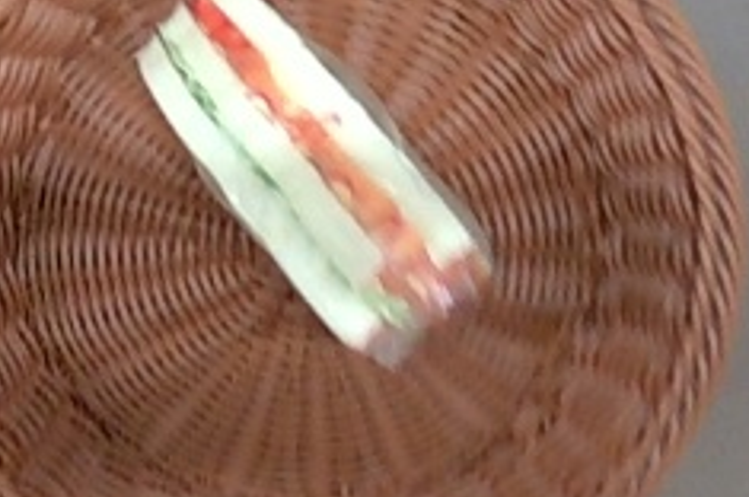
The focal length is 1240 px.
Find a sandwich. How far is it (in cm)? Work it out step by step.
Position in the image: (313, 164)
Edges: (237, 216), (372, 104)
Span in pixels = √((372 − 237)² + (216 − 104)²) = 175 px
True span ≈ 5.3 cm
Depth = focal length × true span ÷ span in pixels = 1240 × 5.3 ÷ 175 = 37.6 cm
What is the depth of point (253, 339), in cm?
47.7
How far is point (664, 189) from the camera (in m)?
0.425
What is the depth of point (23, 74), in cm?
44.2
